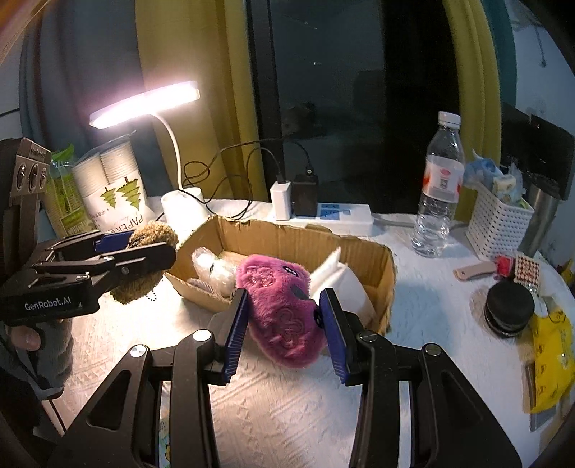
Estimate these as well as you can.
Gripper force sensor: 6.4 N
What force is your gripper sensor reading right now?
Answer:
My gripper force sensor reads 6.4 N.
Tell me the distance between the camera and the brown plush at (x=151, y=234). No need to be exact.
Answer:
141 mm
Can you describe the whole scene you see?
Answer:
I see a cluttered pale table with an open cardboard box in the middle, and a purple bag at its front. Around it are a lit desk lamp, stacked paper cups, a clear water bottle, a white basket and a yellow packet. Behind the table are a dark window and yellow and blue curtains, and another black robot arm reaches in from the left.
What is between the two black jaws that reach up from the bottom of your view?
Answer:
A crumpled purple plastic bag is between the jaws.
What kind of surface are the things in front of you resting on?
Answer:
A white speckled tabletop
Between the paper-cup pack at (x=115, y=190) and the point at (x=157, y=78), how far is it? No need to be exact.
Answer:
297 mm
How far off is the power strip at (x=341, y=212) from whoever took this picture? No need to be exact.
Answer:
395 mm
